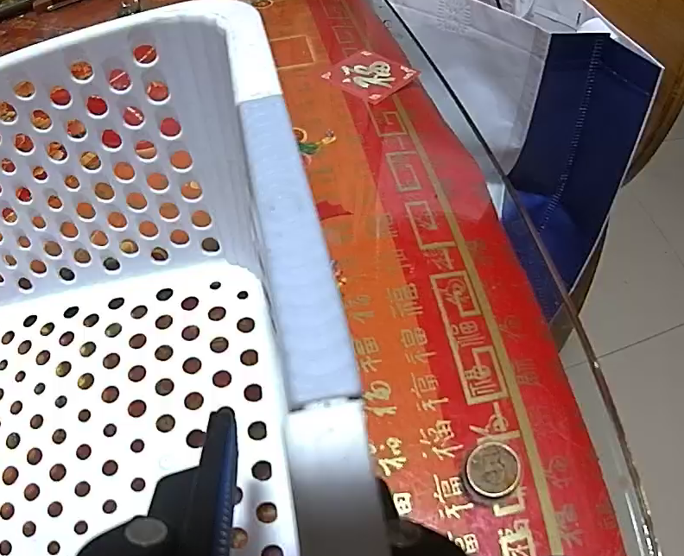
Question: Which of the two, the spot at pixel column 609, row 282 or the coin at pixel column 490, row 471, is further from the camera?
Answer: the spot at pixel column 609, row 282

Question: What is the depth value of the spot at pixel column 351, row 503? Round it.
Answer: 6 centimeters

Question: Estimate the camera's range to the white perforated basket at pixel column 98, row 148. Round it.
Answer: 18 centimeters

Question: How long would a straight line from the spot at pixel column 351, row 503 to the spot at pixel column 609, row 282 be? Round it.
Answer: 130 centimeters

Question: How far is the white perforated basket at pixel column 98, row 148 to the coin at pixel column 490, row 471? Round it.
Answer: 19 centimeters

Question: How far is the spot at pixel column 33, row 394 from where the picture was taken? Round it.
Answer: 20 centimeters

